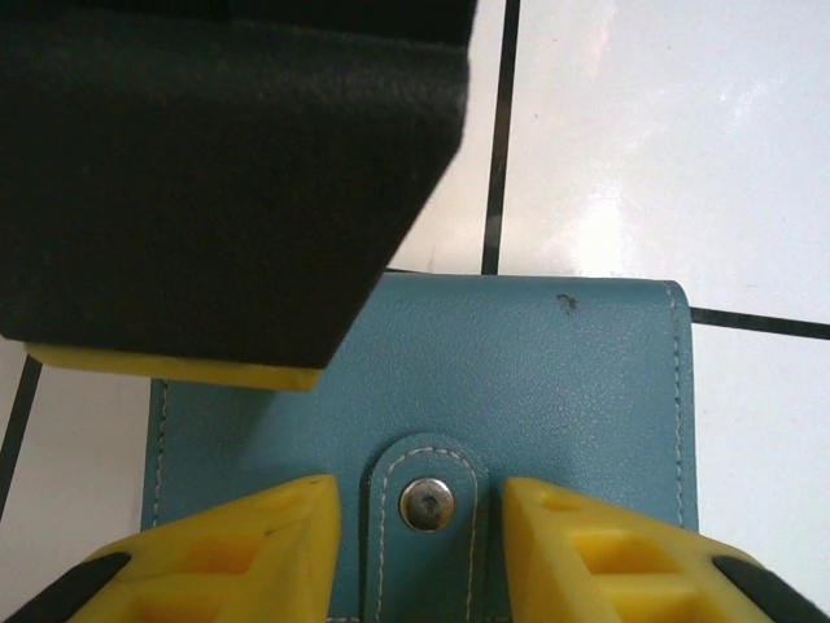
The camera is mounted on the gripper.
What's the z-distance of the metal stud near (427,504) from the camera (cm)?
It's 9.3 cm away.

